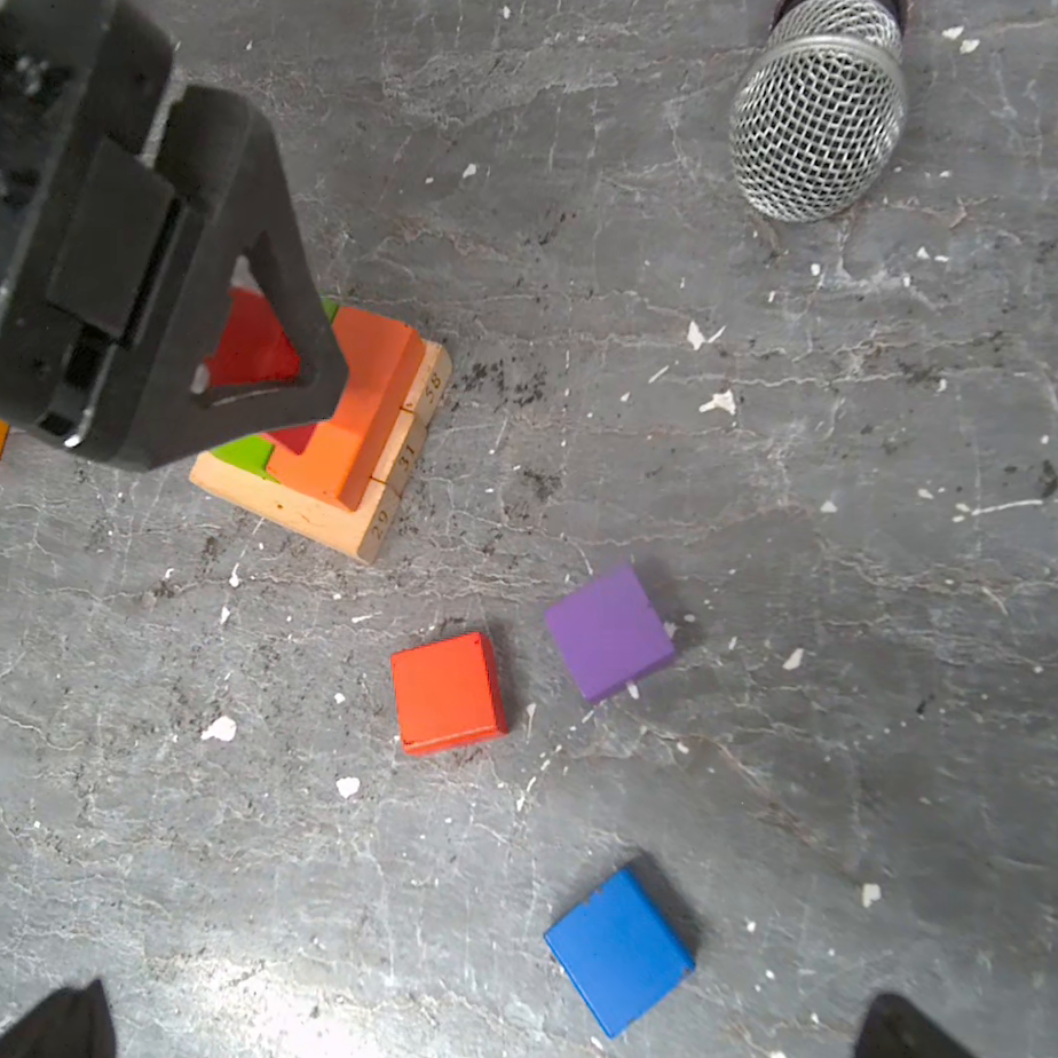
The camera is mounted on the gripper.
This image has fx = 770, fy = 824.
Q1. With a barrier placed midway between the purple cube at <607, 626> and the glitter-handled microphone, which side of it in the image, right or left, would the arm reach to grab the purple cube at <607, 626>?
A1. Left

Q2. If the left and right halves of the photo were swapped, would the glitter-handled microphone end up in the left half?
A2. Yes

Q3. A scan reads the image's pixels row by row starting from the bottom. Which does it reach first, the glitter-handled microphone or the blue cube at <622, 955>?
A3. The blue cube

